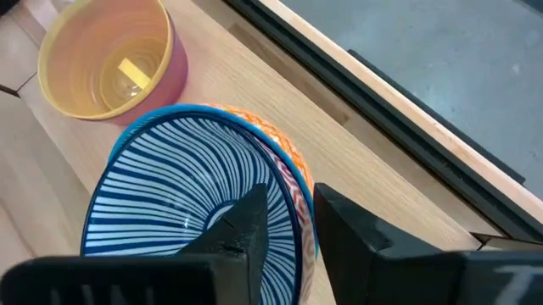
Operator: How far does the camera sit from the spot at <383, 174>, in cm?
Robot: Along the camera's viewing axis, the spot at <383, 174> is 20.0 cm out.
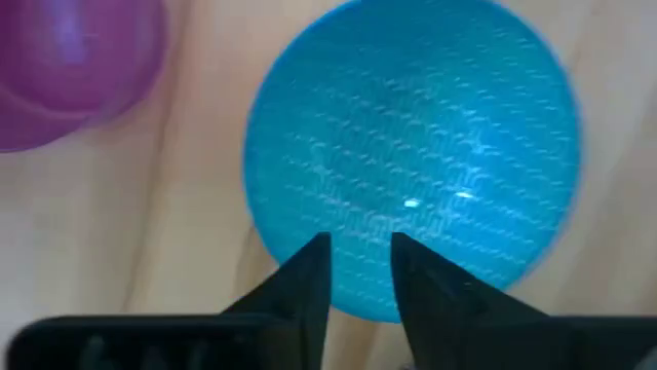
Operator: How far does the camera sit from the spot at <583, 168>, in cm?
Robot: Along the camera's viewing axis, the spot at <583, 168> is 19.7 cm out.
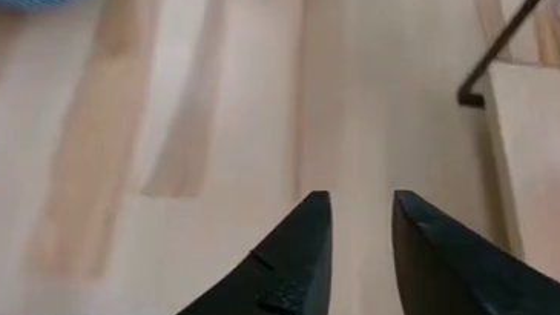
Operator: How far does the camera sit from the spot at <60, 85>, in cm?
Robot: Along the camera's viewing axis, the spot at <60, 85> is 31.5 cm out.
